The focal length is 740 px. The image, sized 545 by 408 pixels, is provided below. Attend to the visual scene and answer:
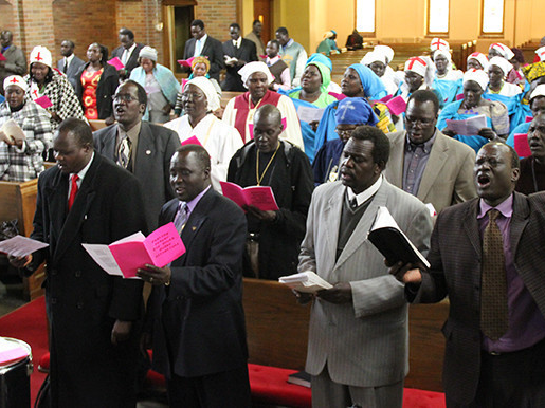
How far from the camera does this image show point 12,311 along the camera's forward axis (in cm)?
629

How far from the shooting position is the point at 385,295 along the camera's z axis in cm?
304

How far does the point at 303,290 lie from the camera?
3.04 m

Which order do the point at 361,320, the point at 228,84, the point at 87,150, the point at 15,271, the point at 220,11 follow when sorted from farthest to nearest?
the point at 220,11, the point at 228,84, the point at 15,271, the point at 87,150, the point at 361,320

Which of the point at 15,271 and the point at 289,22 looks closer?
the point at 15,271

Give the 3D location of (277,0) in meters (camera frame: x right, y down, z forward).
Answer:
(0.15, -5.88, 21.52)

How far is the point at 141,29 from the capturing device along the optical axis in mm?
17215

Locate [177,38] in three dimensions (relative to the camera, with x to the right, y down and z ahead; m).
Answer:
(-2.27, -3.95, 17.85)

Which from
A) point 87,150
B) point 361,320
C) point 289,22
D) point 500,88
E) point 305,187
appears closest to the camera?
point 361,320

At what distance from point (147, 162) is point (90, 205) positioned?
4.48 feet

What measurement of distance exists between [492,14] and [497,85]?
56.5 ft

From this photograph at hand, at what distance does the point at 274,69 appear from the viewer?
1055 centimetres

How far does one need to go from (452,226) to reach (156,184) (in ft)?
8.62

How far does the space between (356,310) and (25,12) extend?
13.1 meters

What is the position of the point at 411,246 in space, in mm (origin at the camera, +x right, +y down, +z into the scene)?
(500, 155, 2675)

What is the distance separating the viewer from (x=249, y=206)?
4150mm

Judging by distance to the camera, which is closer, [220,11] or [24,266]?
[24,266]

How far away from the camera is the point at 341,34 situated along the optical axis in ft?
83.5

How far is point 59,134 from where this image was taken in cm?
367

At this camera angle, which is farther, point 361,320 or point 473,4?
point 473,4

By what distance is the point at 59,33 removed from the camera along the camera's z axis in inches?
643

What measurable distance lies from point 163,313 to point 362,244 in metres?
1.06

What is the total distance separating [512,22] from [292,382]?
22.4m
